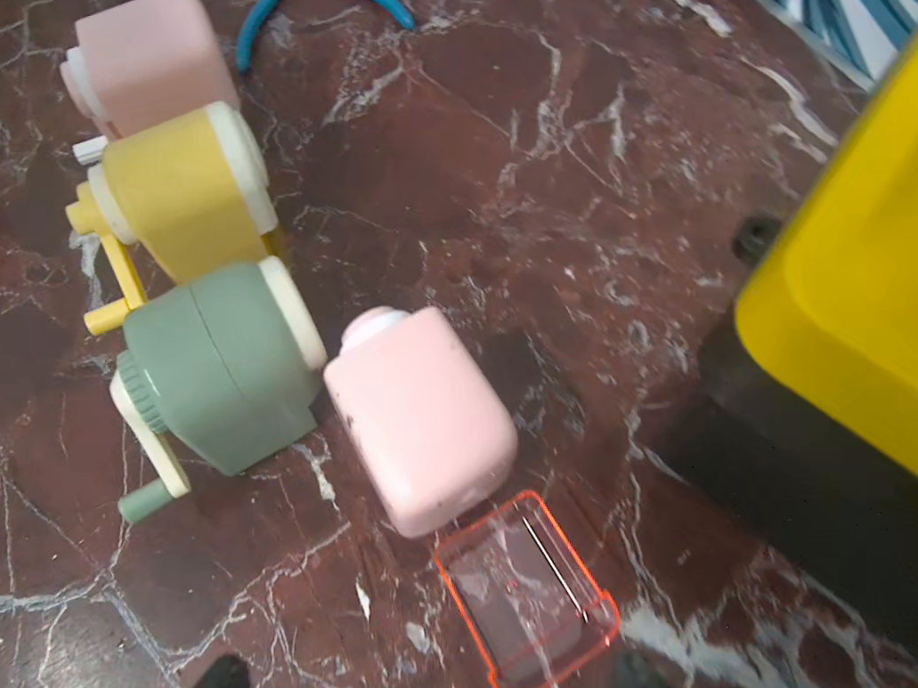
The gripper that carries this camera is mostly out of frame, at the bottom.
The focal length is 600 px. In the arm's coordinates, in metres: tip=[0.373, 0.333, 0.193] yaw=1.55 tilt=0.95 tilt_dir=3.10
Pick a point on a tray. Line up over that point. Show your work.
Tray: at (529, 594)
Going straight down, the gripper lands at: (418, 682)
Offset right in the picture ≈ 0.048 m
Offset up in the picture ≈ 0.033 m
Picture right, in the arm's axes = (cos(yaw), sin(yaw)) = (cos(1.55), sin(1.55)) = (0.021, 1.000)
Picture up, in the arm's axes = (-sin(yaw), cos(yaw)) = (-1.000, 0.021)
Move = offset right · picture right + offset up · picture up = 0.048 · (0.021, 1.000) + 0.033 · (-1.000, 0.021) = (-0.032, 0.049) m
New position = tip + move = (0.373, 0.333) + (-0.032, 0.049) = (0.341, 0.382) m
Distance to move = √((-0.032)² + 0.049²) = 0.059 m
Lined up to begin with (within 0.02 m)? 0.059 ≥ 0.02, so no
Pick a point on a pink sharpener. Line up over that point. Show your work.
Pink sharpener: at (418, 417)
Going straight down, the gripper lands at: (418, 682)
Offset right in the picture ≈ -0.002 m
Offset up in the picture ≈ 0.079 m
Picture right, in the arm's axes = (cos(yaw), sin(yaw)) = (cos(1.55), sin(1.55)) = (0.021, 1.000)
Picture up, in the arm's axes = (-sin(yaw), cos(yaw)) = (-1.000, 0.021)
Move = offset right · picture right + offset up · picture up = -0.002 · (0.021, 1.000) + 0.079 · (-1.000, 0.021) = (-0.079, 0.000) m
New position = tip + move = (0.373, 0.333) + (-0.079, 0.000) = (0.294, 0.333) m
Distance to move = √((-0.079)² + 0.000²) = 0.079 m
Lined up to begin with (within 0.02 m)? 0.079 ≥ 0.02, so no
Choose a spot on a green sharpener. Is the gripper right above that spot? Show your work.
Green sharpener: at (215, 372)
Going straight down, the gripper lands at: (418, 682)
Offset right in the picture ≈ -0.078 m
Offset up in the picture ≈ 0.096 m
Picture right, in the arm's axes = (cos(yaw), sin(yaw)) = (cos(1.55), sin(1.55)) = (0.021, 1.000)
Picture up, in the arm's axes = (-sin(yaw), cos(yaw)) = (-1.000, 0.021)
Move = offset right · picture right + offset up · picture up = -0.078 · (0.021, 1.000) + 0.096 · (-1.000, 0.021) = (-0.098, -0.076) m
New position = tip + move = (0.373, 0.333) + (-0.098, -0.076) = (0.275, 0.257) m
Distance to move = √((-0.098)² + (-0.076)²) = 0.124 m
Lined up (within 0.02 m)? 0.124 ≥ 0.02, so no
